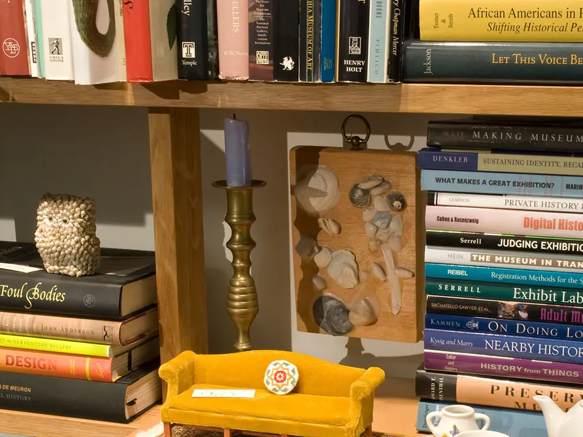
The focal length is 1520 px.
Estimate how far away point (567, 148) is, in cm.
116.9
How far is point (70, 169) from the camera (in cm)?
150.5
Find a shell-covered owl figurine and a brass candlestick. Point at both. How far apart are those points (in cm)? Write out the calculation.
Shell-covered owl figurine: at (67, 234), depth ≈ 132.2 cm
Brass candlestick: at (240, 258), depth ≈ 134.8 cm
Difference across the image ≈ 14.9 cm
Depth difference = 134.8 - 132.2 = 2.6 cm
Straight-line distance = sqrt(difference across the image^2 + depth difference^2) = sqrt(14.9^2 + 2.6^2) = 15.1 cm
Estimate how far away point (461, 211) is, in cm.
120.8
